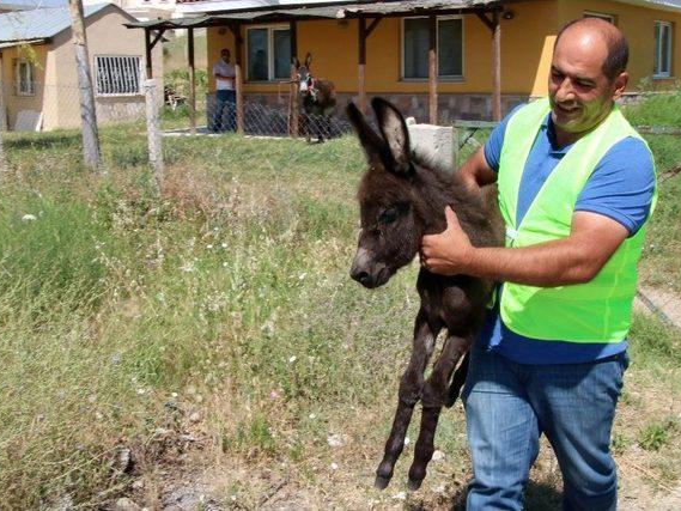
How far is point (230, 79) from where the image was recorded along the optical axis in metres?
22.3

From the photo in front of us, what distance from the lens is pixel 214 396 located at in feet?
15.7

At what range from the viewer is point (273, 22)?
73.0 ft

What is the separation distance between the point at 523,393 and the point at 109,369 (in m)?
2.31

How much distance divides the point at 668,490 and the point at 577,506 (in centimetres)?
171

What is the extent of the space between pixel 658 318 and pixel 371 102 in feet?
15.7

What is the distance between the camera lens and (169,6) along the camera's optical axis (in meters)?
47.9

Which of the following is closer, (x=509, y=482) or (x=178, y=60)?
(x=509, y=482)

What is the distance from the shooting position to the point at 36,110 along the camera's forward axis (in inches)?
1123

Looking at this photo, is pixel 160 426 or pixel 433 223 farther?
pixel 160 426

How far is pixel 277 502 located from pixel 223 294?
168 centimetres

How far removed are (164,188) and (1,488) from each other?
4923 millimetres

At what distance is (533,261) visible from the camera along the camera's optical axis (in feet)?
8.55

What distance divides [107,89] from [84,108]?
61.6 feet

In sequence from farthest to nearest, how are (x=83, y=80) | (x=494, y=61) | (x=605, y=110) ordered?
(x=494, y=61) > (x=83, y=80) > (x=605, y=110)

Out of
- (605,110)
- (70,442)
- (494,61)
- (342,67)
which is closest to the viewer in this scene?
(605,110)

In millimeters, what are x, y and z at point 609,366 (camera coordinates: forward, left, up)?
(2865, -884, -365)

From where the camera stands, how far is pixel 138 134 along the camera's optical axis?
20098 mm

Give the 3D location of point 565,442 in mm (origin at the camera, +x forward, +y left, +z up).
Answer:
(2936, -756, -628)

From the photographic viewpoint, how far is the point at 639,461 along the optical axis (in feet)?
15.7

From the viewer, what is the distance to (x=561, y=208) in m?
2.73

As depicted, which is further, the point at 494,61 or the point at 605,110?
the point at 494,61

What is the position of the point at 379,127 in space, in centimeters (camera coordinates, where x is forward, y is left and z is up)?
(281, -13, 41)
